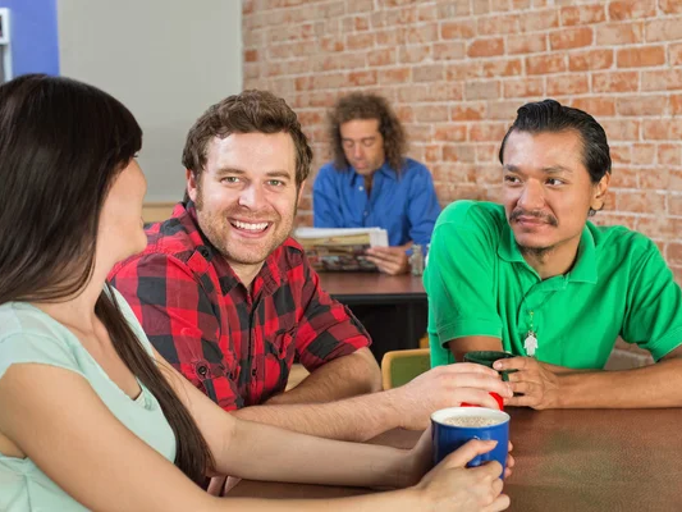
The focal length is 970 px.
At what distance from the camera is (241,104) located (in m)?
2.00

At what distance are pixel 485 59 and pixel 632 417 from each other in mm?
3058

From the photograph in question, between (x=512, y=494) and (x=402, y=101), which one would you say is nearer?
(x=512, y=494)

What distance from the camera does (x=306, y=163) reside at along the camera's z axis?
6.91ft

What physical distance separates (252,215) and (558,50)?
2.62 meters

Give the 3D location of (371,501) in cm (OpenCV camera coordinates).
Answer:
(4, 31, 122)

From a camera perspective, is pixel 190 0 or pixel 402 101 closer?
pixel 402 101

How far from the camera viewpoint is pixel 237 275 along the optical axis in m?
2.00

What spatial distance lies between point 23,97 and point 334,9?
175 inches

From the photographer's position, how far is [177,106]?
6.08 m

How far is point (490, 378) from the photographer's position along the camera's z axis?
62.2 inches

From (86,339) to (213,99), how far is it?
16.3 feet

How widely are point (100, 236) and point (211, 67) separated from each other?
198 inches

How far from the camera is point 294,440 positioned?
1.51m

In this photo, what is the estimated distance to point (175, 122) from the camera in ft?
20.0

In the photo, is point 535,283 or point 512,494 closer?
point 512,494

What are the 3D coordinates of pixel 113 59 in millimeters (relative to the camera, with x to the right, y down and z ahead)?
(-1413, -1219, 6036)

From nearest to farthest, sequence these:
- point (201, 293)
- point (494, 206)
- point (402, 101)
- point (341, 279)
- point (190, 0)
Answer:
point (201, 293) → point (494, 206) → point (341, 279) → point (402, 101) → point (190, 0)

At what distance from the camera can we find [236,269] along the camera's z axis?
2.01 m

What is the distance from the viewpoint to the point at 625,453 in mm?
1551

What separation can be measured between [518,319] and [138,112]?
4327mm

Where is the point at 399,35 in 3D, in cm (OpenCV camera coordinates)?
(31, -115, 507)

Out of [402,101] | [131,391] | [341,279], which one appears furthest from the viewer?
[402,101]
